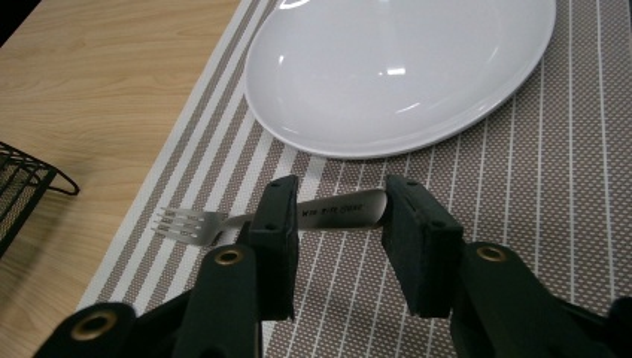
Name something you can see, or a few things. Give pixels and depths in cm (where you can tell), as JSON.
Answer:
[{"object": "plate", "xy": [395, 67], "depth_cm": 21.8}, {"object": "placemat", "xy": [538, 185], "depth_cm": 15.6}, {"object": "fork", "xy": [336, 209]}]

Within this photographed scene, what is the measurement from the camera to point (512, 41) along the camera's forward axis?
0.618 feet

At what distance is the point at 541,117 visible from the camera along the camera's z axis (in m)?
0.170

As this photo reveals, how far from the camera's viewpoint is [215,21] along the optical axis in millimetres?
333

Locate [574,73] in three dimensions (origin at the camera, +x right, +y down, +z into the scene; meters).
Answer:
(0.141, -0.057, 0.175)

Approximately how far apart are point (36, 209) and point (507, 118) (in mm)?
381

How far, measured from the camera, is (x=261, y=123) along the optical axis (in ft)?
0.701

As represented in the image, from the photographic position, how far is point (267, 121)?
0.215 meters

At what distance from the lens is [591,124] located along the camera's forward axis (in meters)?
0.160

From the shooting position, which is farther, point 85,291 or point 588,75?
point 85,291

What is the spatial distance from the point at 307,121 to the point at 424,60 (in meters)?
0.086

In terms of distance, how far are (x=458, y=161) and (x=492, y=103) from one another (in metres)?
0.034

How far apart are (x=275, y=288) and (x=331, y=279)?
0.100m

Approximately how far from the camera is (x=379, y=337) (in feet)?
0.492

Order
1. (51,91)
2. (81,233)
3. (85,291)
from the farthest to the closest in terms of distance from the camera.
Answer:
1. (51,91)
2. (81,233)
3. (85,291)

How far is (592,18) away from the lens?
186 mm

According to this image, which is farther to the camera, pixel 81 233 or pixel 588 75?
pixel 81 233

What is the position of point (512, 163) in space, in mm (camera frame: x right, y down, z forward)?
(101, -8, 165)
